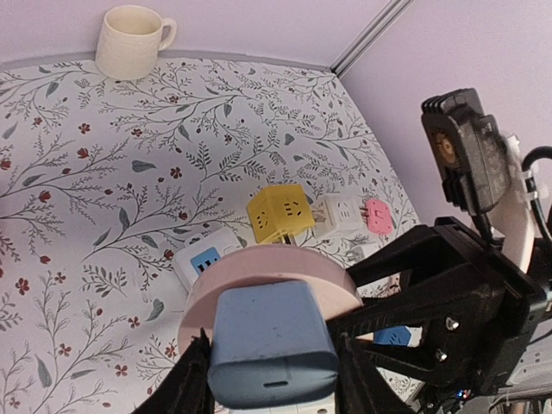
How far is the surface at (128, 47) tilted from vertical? 4 degrees
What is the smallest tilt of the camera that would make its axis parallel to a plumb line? 40 degrees
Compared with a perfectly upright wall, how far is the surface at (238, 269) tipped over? 35 degrees
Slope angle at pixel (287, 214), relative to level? 3 degrees
